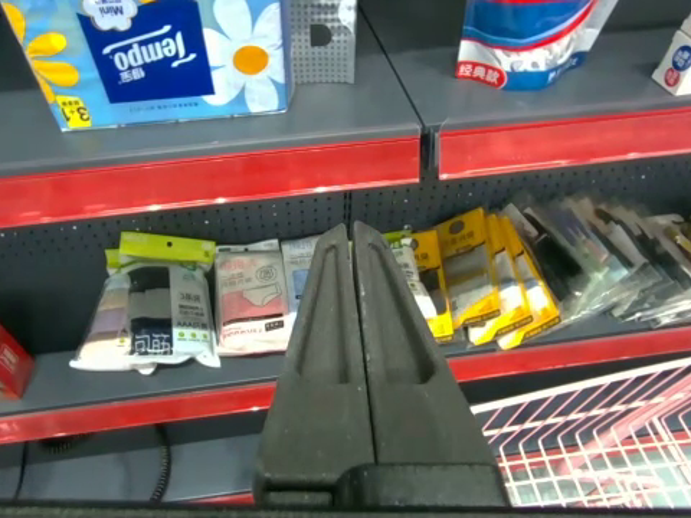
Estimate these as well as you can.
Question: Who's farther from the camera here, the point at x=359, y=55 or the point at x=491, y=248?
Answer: Comparing the point at x=359, y=55 with the point at x=491, y=248, the object at greater depth is the point at x=491, y=248.

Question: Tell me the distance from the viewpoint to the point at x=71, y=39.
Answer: From where the picture was taken, the point at x=71, y=39 is about 13.5 inches away.

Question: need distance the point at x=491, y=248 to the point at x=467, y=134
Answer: The distance separating the point at x=491, y=248 and the point at x=467, y=134 is roughly 18.1 inches.

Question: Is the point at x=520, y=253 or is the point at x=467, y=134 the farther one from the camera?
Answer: Checking the point at x=520, y=253 against the point at x=467, y=134, the farther from the camera turns out to be the point at x=520, y=253.

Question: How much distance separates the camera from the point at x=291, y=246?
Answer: Relative to the camera, the point at x=291, y=246 sits at a depth of 32.2 inches.

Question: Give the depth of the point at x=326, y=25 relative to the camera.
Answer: As far as I can tell, the point at x=326, y=25 is 16.7 inches from the camera.

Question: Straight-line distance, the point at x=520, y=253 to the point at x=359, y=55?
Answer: The point at x=520, y=253 and the point at x=359, y=55 sit about 19.4 inches from each other.

